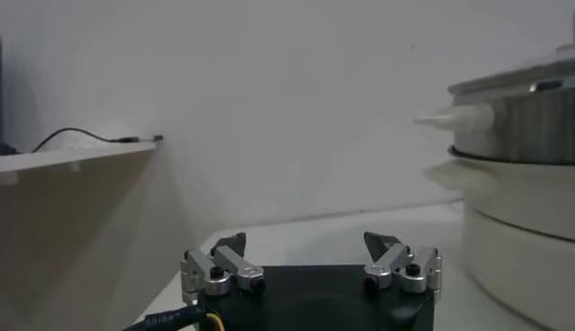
Estimate the distance that separates point column 350, row 165 and point column 42, row 181. Answer in cm. Reply in plain English.
Answer:
Around 69.5 cm, point to point.
Could you work out the distance between point column 471, row 127 and point column 451, row 109, in cm? Reply in plain English.
Answer:
That's roughly 3.2 cm.
Given point column 548, row 283 and point column 294, row 228, return the one closer to the camera. Reply in plain English.
Answer:
Point column 548, row 283 is nearer.
